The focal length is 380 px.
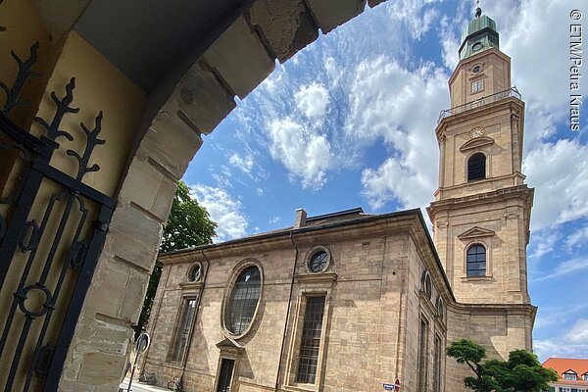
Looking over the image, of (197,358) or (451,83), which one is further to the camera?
(451,83)

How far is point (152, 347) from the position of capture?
66.8ft

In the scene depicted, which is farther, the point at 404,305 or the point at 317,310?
the point at 317,310

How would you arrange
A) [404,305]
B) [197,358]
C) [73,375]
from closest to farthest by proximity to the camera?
[73,375] < [404,305] < [197,358]

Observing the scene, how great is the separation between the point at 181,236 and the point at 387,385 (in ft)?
58.9

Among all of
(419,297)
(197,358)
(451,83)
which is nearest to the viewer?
(419,297)

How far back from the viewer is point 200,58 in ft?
7.82

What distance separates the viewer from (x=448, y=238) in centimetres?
2411

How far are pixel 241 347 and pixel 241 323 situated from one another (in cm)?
124

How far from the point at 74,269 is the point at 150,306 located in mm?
23432

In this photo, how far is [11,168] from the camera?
1.91 m

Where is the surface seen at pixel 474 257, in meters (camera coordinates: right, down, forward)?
(10.93, 3.70, 23.16)

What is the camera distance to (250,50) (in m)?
2.52

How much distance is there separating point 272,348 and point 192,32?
1446 centimetres

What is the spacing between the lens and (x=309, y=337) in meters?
14.7

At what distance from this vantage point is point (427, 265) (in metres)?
16.4

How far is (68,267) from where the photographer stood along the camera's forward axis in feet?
6.73

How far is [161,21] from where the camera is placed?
2.44 m

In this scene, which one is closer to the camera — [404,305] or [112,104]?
[112,104]

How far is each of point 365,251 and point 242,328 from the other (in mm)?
6761

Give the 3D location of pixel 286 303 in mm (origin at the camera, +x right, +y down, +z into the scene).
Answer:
(-302, 4415, 15758)

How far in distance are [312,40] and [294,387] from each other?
1365cm

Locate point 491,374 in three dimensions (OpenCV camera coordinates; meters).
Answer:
(8.93, 8.08, 17.31)
